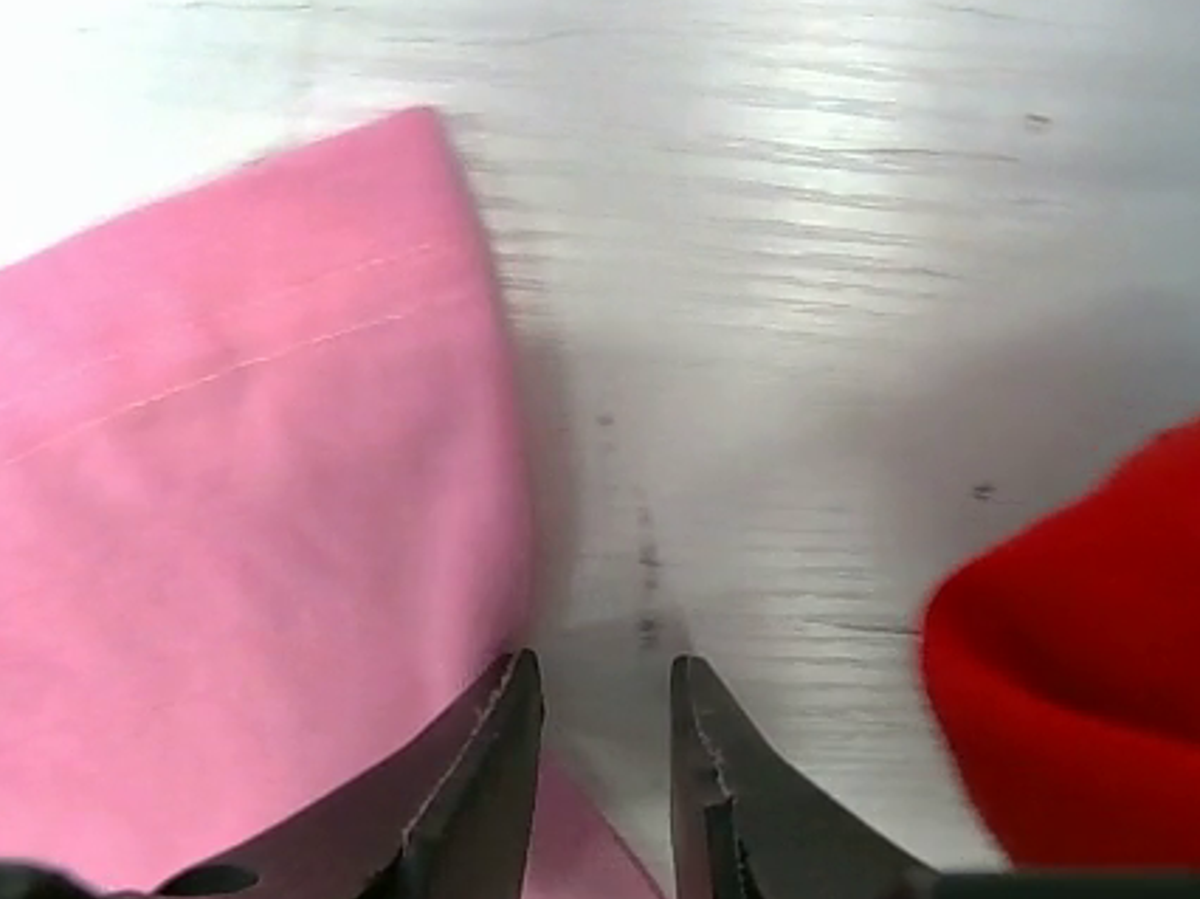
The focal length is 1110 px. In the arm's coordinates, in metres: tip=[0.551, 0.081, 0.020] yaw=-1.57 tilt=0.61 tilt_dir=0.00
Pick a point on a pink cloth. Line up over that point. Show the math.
Pink cloth: at (130, 539)
Going straight down, the gripper lands at: (602, 680)
Offset right in the image ≈ -0.061 m
Offset up in the image ≈ 0.020 m
Image right, in the arm's axes = (cos(yaw), sin(yaw)) = (cos(-1.57), sin(-1.57)) = (0.001, -1.000)
Image up, in the arm's axes = (-sin(yaw), cos(yaw)) = (1.000, 0.001)
Move = offset right × image right + offset up × image up = -0.061 × (0.001, -1.000) + 0.020 × (1.000, 0.001) = (0.020, 0.061) m
Goal = tip + move = (0.551, 0.081) + (0.020, 0.061) = (0.571, 0.142) m
Distance to move = √(0.020² + 0.061²) = 0.064 m
Lined up to begin with (within 0.02 m)? 0.064 ≥ 0.02, so no
